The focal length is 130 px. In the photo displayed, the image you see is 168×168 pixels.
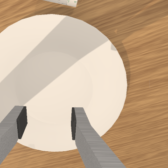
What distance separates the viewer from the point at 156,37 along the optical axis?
238mm

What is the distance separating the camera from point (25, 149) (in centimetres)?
28.2

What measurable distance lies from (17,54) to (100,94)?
16.4 centimetres

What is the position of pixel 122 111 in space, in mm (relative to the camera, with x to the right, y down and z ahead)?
(76, 57, 280)

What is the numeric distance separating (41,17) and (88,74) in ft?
0.389

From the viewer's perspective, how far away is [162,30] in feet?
0.772

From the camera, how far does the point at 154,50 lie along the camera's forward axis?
0.804 ft

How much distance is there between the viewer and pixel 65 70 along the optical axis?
23.0cm

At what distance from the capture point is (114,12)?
8.44 inches

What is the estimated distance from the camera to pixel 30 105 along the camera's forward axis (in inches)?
9.57

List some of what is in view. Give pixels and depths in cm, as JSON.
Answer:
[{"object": "plate", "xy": [52, 78], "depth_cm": 23.1}]

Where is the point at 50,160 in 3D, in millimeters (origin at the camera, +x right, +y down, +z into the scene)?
(-80, 182, 301)

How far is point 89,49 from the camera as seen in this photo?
21.5 centimetres

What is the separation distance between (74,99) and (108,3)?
0.169 m

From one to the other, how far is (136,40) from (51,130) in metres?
0.232
